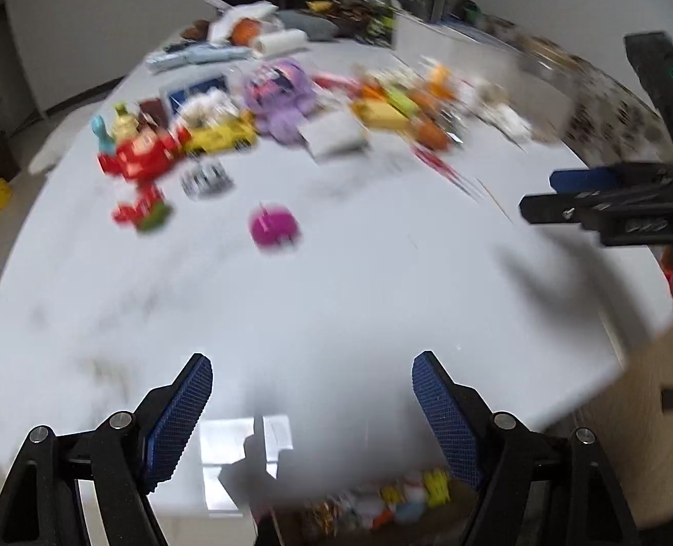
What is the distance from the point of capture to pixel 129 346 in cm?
16.9

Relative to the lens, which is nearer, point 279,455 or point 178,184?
point 279,455

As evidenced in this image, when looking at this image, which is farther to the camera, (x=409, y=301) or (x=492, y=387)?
(x=409, y=301)

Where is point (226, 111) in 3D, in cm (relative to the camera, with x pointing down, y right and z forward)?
(-17.1, -11.2, 28.7)

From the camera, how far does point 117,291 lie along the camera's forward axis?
7.56 inches

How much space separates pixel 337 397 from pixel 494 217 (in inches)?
8.18

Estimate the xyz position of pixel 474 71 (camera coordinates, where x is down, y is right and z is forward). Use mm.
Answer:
(-315, 221, 386)

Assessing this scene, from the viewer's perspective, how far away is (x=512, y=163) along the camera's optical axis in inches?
12.60

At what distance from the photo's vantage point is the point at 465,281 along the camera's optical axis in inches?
8.44

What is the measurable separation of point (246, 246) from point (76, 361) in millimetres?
155

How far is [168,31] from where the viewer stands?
83.75 inches

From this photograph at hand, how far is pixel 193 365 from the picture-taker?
9.8 cm

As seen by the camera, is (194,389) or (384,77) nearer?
(194,389)

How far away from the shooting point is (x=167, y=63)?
48.0 cm

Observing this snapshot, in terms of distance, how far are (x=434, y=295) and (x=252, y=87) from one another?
260 mm

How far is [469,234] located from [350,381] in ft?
0.506

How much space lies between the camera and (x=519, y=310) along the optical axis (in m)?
0.202

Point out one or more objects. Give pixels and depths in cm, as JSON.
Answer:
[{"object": "pink wrapper", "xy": [275, 225], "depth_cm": 21.4}]
